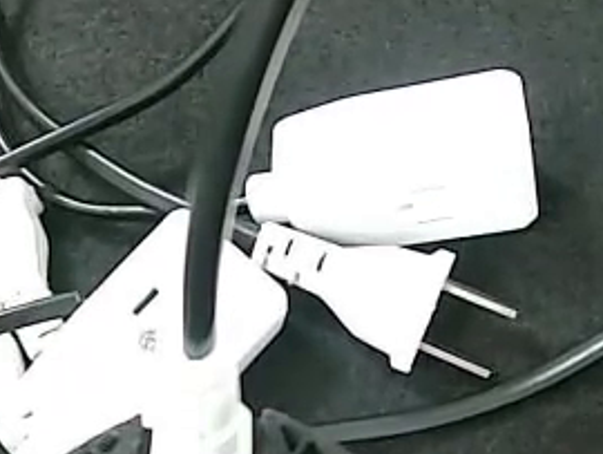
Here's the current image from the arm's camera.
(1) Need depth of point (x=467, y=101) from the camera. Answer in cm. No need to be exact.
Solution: Roughly 19 centimeters
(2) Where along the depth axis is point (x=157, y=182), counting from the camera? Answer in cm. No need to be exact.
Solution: Roughly 23 centimeters
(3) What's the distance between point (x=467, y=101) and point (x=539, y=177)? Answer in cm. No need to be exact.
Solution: Roughly 3 centimeters
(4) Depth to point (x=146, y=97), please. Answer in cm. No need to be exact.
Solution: Roughly 23 centimeters
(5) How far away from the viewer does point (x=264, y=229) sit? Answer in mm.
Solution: Roughly 197 millimeters
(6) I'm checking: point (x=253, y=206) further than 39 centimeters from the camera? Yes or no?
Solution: No
